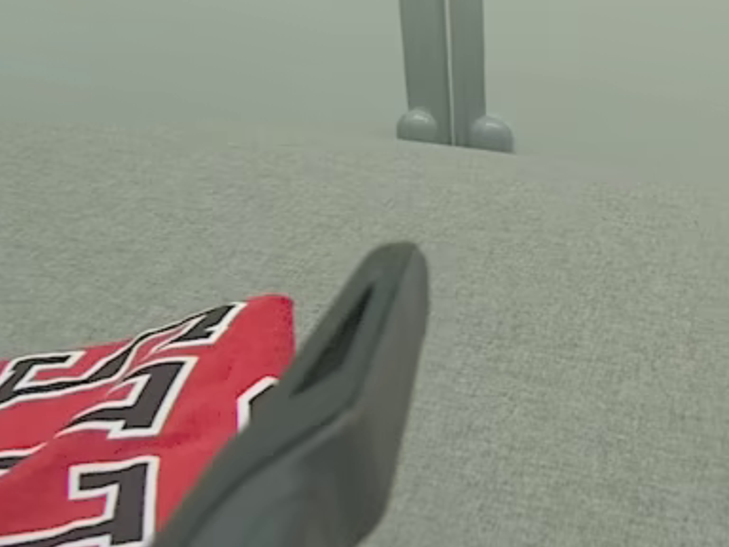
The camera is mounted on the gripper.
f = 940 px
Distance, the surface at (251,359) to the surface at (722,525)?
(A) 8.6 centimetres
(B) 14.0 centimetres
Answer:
(B) 14.0 centimetres
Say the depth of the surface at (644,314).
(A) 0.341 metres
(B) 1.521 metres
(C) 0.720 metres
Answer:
(A) 0.341 metres
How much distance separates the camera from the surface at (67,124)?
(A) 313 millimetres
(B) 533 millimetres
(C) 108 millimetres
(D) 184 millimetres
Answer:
(B) 533 millimetres
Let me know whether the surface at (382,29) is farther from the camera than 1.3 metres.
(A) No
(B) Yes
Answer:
(A) No
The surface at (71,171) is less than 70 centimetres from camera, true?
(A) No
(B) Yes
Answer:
(B) Yes
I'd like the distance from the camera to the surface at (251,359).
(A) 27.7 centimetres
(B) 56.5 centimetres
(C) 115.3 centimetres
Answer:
(A) 27.7 centimetres
